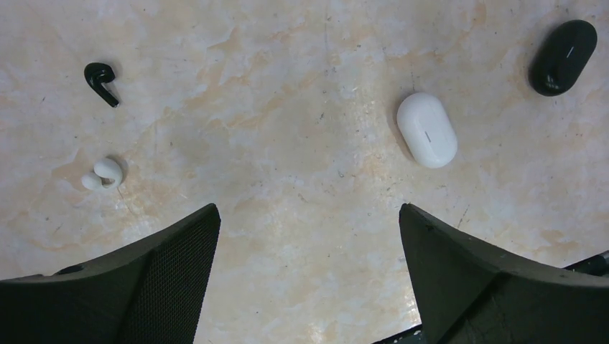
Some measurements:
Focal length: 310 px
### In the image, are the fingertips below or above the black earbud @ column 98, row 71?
The fingertips appear below the black earbud @ column 98, row 71 in the image.

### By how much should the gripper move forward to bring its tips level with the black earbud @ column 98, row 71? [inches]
Approximately 4.3 inches.

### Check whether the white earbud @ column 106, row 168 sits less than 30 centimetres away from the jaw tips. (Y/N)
Y.

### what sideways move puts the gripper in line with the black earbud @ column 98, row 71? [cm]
It comes to 14.8 centimetres left.

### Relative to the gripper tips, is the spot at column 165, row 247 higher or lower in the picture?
The spot at column 165, row 247 is lower in the picture.

